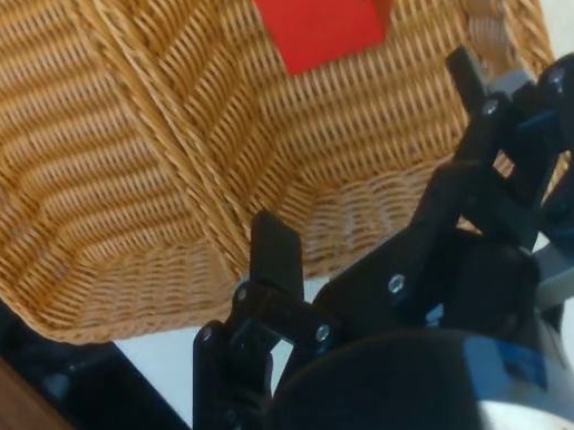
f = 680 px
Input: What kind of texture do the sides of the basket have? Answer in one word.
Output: Woven
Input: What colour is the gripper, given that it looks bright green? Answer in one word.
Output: Black
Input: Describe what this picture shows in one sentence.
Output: A black robot gripper is held over a divided tan wicker basket with a red block in one of its sections.
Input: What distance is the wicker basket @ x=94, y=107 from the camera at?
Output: 17.5 inches.
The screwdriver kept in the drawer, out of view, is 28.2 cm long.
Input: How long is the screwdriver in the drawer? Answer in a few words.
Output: 28.2 cm
